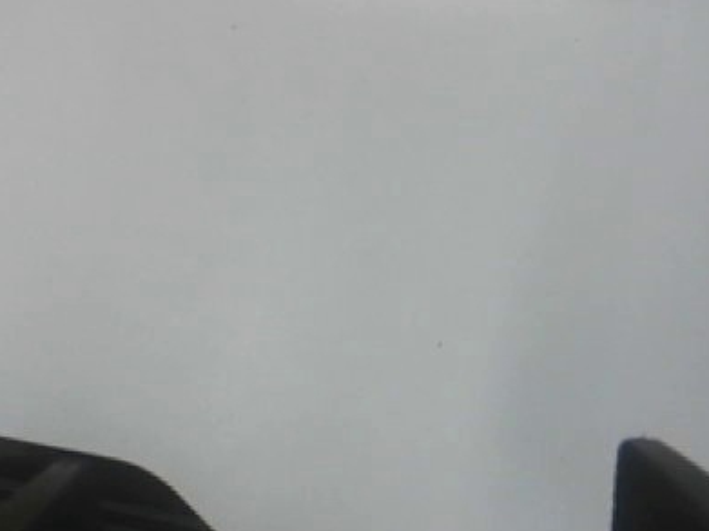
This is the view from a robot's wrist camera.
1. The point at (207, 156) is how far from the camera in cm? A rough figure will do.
about 34 centimetres
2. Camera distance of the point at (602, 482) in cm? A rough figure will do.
about 32 centimetres
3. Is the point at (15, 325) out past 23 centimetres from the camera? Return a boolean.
true
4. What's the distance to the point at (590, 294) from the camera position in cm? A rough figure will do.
about 32 centimetres
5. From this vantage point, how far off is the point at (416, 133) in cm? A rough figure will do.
about 33 centimetres
